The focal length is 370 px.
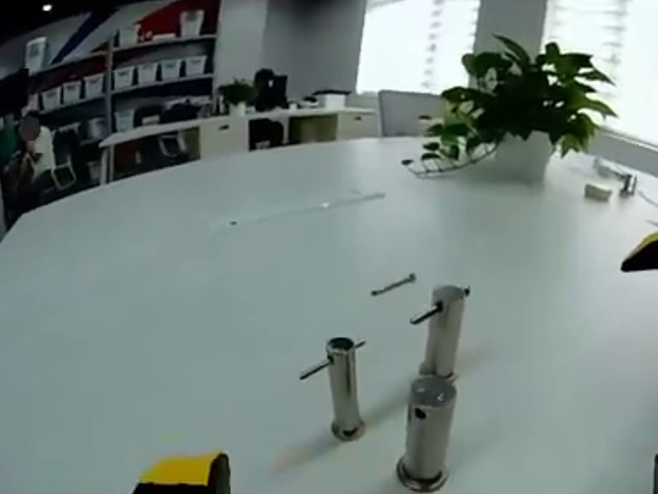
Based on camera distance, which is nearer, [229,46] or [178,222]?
[178,222]

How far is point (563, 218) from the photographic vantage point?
54.5 cm

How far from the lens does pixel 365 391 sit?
0.729ft

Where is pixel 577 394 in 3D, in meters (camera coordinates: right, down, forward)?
(0.165, 0.099, 0.195)

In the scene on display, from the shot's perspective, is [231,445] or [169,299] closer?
[231,445]

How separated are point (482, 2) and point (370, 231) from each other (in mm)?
3046

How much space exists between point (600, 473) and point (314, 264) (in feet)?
1.04

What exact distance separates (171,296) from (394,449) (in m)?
0.26

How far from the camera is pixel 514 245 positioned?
43.2cm

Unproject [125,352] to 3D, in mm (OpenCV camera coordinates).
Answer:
(-173, 76, 266)

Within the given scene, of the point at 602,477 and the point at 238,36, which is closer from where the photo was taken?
the point at 602,477

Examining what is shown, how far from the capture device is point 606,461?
0.14 m

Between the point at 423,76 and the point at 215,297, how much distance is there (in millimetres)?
3567

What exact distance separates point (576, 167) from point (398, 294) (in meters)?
1.16

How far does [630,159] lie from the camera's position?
5.636 ft

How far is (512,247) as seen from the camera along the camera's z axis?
42.7 centimetres

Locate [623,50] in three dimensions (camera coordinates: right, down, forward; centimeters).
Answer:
(174.1, -140.4, 160.7)

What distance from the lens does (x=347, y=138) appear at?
331.1cm

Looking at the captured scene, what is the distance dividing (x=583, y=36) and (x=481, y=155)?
6.988 ft

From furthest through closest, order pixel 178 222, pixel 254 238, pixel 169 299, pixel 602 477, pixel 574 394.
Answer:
1. pixel 178 222
2. pixel 254 238
3. pixel 169 299
4. pixel 574 394
5. pixel 602 477

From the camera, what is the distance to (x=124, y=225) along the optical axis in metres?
0.55

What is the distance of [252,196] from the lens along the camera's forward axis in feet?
2.09

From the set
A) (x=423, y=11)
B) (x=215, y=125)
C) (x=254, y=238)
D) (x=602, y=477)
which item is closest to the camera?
(x=602, y=477)
